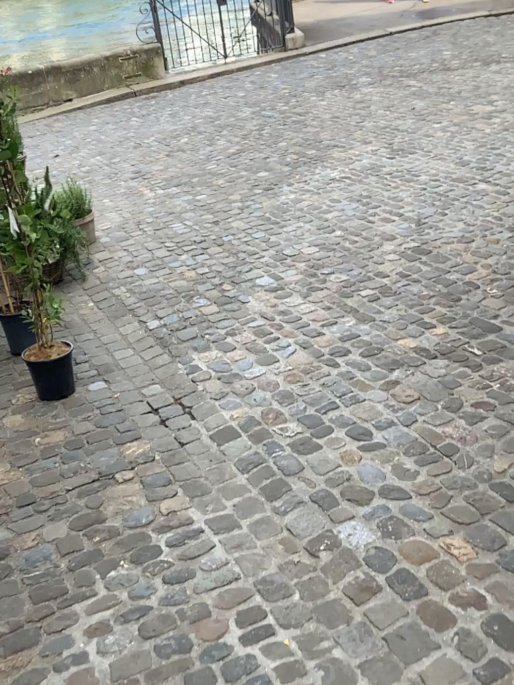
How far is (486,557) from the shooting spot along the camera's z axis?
7.19ft

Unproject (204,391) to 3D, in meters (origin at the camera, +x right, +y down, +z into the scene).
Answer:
(-0.21, 0.20, 3.29)

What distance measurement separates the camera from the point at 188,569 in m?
2.32

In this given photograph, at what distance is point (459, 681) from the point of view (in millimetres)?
1848

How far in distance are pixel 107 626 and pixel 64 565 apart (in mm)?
316

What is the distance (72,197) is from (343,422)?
1.40m

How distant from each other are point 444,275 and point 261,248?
1.14m

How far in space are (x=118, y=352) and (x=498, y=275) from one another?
1812mm

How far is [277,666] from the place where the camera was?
6.41ft

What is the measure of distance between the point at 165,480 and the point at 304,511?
52 centimetres

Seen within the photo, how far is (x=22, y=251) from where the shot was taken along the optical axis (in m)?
3.25

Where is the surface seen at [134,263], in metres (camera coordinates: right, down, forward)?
(-0.71, -0.46, 4.77)

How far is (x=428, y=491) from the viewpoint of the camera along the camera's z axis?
249cm

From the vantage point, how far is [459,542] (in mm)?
2260

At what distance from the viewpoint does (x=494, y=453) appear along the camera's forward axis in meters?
2.63

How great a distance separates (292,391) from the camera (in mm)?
3178

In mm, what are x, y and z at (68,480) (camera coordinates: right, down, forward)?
(-644, 471, 2808)
